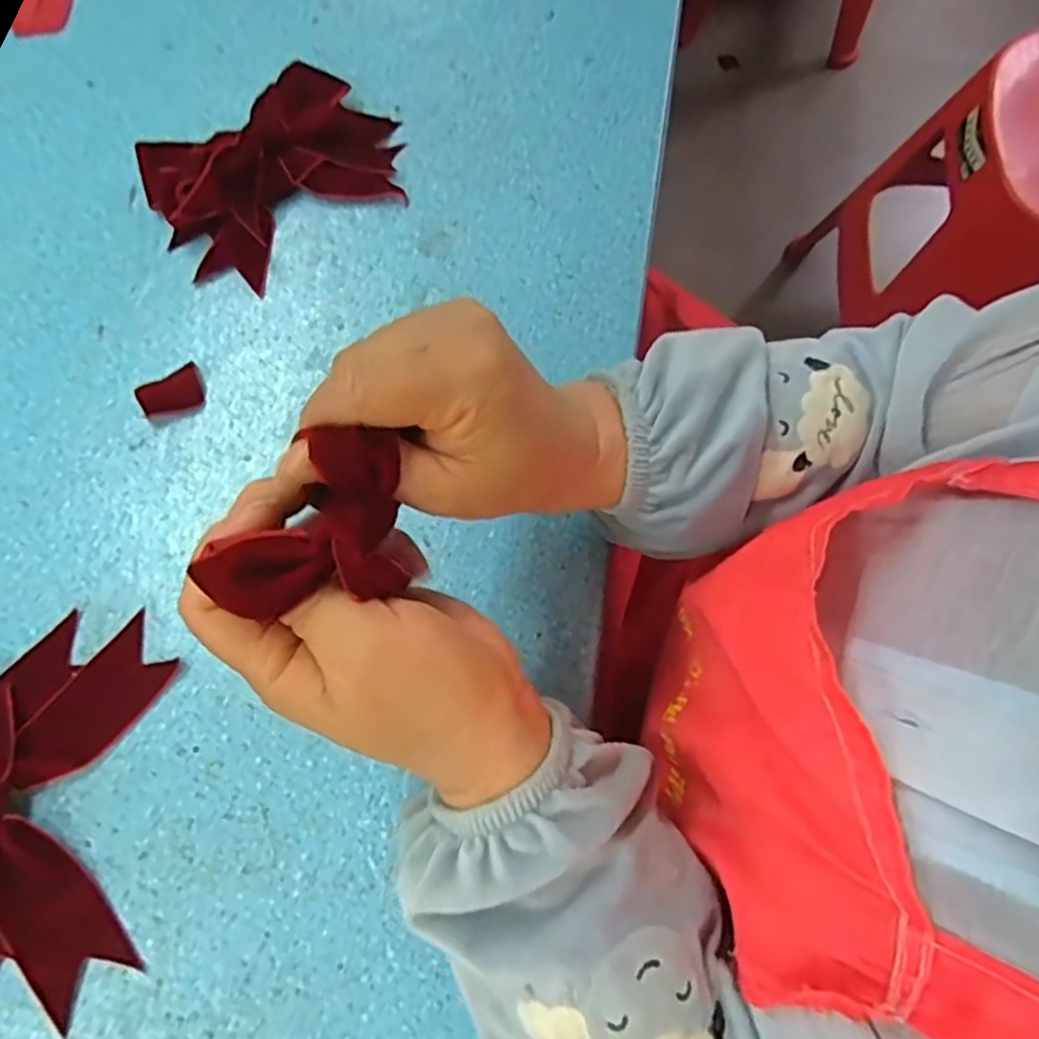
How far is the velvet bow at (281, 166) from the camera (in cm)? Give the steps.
Endpoints: (170, 244), (399, 124)
Physical span ≈ 15.3 cm
Span in pixels = √((399 − 170)² + (244 − 124)²) = 259 px
Focal length ≈ 710 px
Distance = focal length × physical span / span in pixels = 710 × 15.3 / 259 = 41.9 cm
